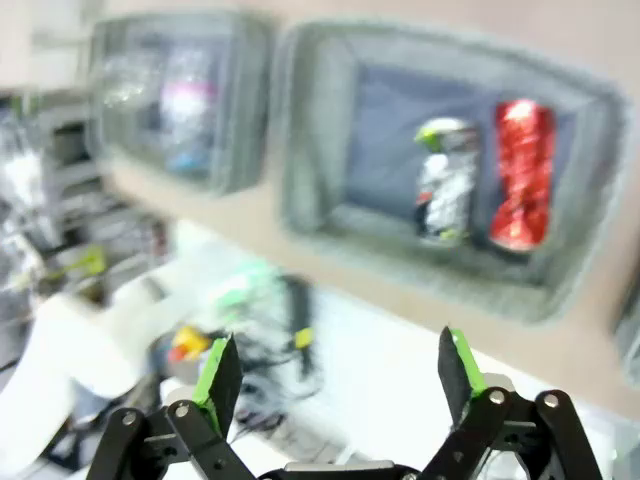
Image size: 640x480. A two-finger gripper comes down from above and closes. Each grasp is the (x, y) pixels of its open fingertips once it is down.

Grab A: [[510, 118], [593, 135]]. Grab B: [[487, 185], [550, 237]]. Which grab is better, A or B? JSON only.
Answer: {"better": "B", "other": "finger_hits_object"}

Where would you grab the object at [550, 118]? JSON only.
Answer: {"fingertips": [[487, 169], [559, 174]]}

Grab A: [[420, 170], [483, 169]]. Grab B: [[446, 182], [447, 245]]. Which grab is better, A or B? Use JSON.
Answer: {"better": "A", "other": "finger_hits_object"}

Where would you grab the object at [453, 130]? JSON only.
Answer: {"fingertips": [[415, 174], [486, 182]]}

